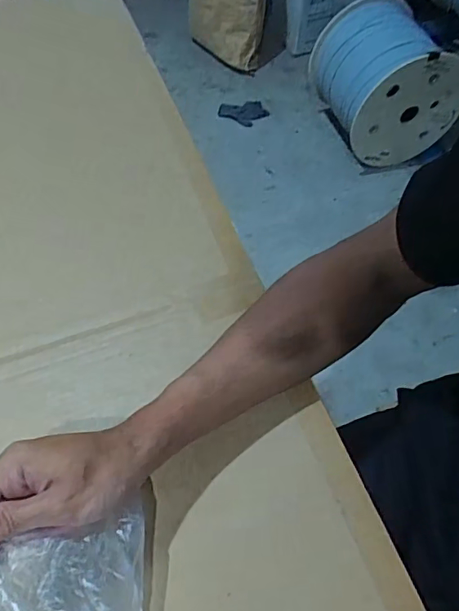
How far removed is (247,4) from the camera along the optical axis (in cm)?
177.3

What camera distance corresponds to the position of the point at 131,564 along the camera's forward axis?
33.0cm

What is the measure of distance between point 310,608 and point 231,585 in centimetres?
5.6

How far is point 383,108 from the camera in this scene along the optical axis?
1.449 metres

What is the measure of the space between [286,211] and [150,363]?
1.136 metres

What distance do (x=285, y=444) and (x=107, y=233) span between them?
284mm

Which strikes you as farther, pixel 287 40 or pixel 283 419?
pixel 287 40

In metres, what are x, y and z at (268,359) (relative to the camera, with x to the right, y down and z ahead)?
(0.029, 0.041, 0.393)

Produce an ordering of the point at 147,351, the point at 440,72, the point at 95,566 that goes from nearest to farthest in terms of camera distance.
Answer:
the point at 95,566 < the point at 147,351 < the point at 440,72

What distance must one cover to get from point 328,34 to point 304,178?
0.445 metres

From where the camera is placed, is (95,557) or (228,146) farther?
(228,146)

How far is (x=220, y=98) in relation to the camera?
1722 millimetres

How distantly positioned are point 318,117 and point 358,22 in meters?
0.291

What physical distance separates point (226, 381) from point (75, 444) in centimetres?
11.5

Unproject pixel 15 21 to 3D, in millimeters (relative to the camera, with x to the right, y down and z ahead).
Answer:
(-328, -435, 804)

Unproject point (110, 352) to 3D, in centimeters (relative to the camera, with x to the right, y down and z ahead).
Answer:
(-10.9, 4.3, 46.8)

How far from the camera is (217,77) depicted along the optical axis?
6.007ft

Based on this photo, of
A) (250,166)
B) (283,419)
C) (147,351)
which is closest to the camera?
(283,419)

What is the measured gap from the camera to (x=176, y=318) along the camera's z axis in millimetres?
484

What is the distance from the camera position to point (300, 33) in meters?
1.875

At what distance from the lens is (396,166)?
1619mm

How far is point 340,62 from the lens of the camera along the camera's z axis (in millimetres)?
1536

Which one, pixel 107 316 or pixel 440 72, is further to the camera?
pixel 440 72
